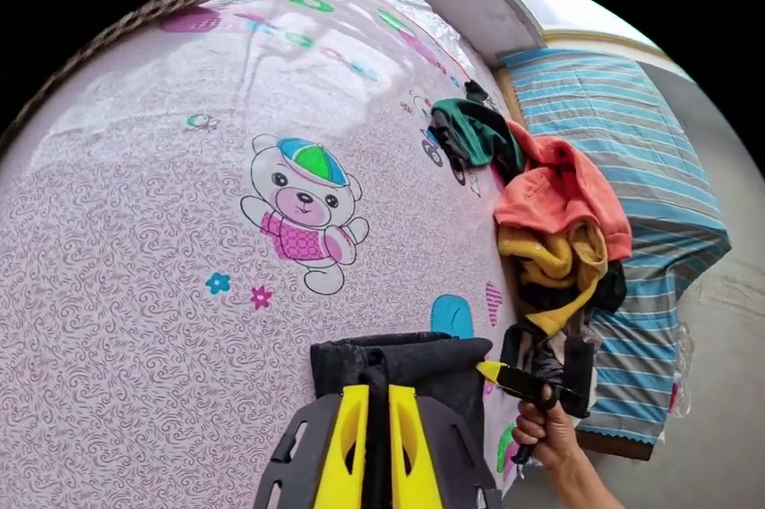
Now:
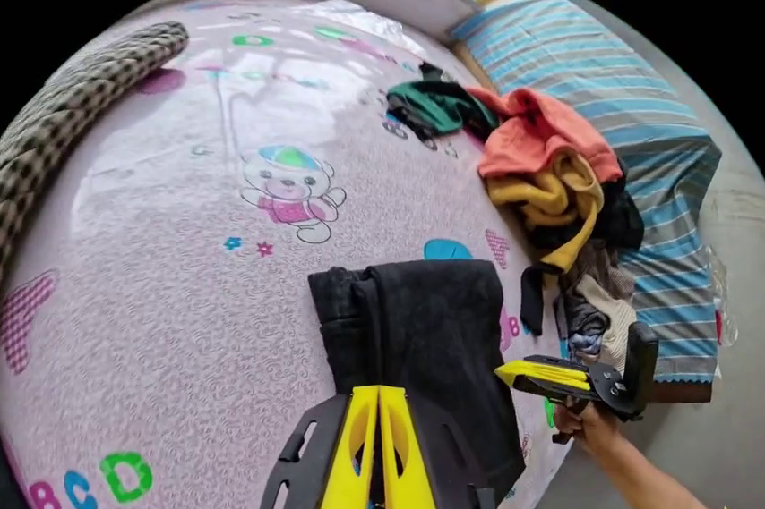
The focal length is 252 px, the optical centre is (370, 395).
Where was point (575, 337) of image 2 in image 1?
hidden
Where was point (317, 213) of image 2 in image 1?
[333, 250]
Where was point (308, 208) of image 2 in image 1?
[323, 242]
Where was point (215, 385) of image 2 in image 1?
[188, 480]
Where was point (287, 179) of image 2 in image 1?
[305, 193]
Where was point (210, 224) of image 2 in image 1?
[191, 245]
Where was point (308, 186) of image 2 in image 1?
[329, 209]
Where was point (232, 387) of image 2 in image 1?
[208, 481]
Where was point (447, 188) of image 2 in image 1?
[465, 233]
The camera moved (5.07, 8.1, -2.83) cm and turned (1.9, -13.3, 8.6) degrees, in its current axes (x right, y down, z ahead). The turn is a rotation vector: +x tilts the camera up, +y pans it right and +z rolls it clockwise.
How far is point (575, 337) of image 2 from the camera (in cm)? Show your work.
In image 1: hidden, so can't triangulate
Depth ≈ 56.0 cm
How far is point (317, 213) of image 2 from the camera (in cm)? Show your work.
In image 1: (333, 250)
Lens distortion: too large to triangulate
Depth ≈ 21.5 cm
